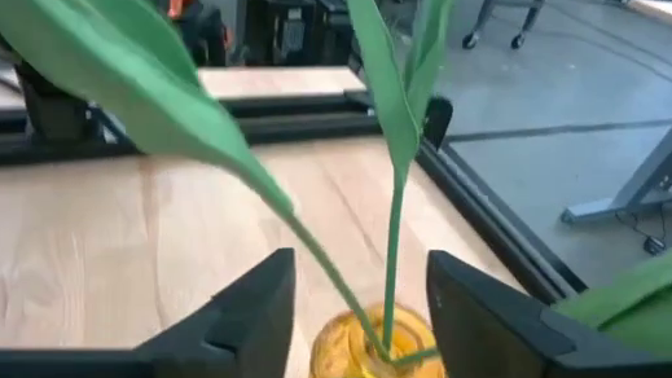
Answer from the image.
<question>Determine whether point (311, 179) is located at a distance greater than 100 centimetres from the camera. Reply YES or NO.</question>
<answer>NO</answer>
<question>Depth of point (501, 95) minus depth of point (407, 272) (cm)? Answer in a sentence.</question>
<answer>It's 241.7 centimetres deeper.</answer>
<question>Find the depth of point (211, 263). (in cm) Tell me briefly.</question>
<answer>About 32.7 centimetres from the camera.</answer>
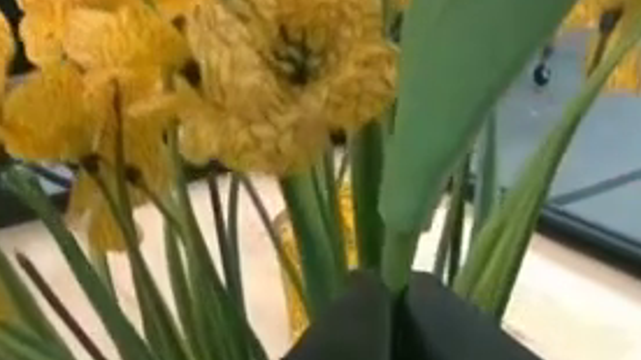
<question>Determine whether point (154, 38) is located at a distance greater than 30 centimetres from the camera. Reply YES or NO.</question>
<answer>NO</answer>
<question>Depth of point (98, 70) minus depth of point (458, 42) (cm)? Answer in a sentence.</question>
<answer>It's 4.4 centimetres deeper.</answer>
<question>Find the depth of point (470, 351). (in cm) Tell me briefly.</question>
<answer>About 7.7 centimetres from the camera.</answer>
